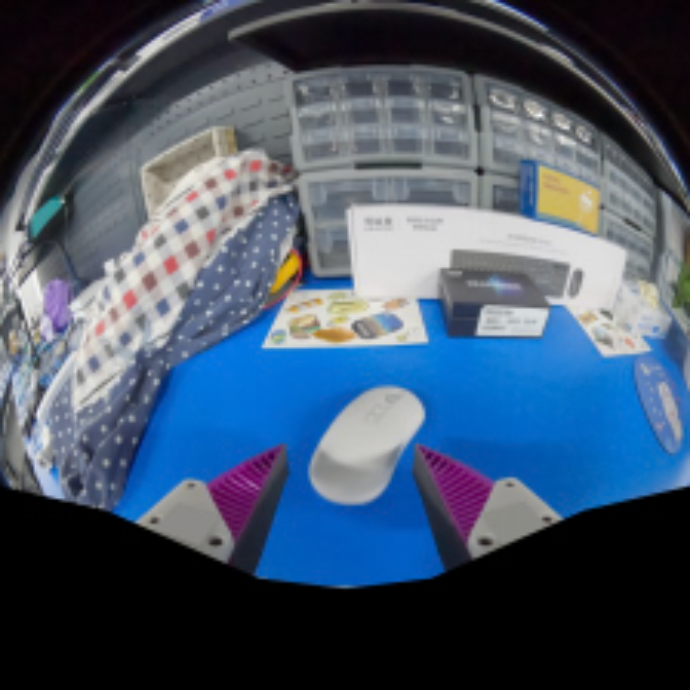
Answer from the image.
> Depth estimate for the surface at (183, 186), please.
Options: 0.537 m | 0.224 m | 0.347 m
0.347 m
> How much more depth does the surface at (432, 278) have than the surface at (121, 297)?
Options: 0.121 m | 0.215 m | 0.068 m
0.121 m
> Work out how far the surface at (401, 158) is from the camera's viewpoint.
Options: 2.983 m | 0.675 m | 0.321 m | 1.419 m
0.321 m
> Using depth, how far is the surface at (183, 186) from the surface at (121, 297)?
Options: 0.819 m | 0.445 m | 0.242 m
0.242 m
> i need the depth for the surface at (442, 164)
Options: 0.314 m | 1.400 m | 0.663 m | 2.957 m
0.314 m
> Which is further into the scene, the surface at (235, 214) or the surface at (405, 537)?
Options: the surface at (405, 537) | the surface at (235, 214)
the surface at (235, 214)
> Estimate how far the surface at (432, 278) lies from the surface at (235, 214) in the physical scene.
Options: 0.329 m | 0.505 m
0.329 m
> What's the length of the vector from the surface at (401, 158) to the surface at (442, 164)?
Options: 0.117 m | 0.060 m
0.060 m
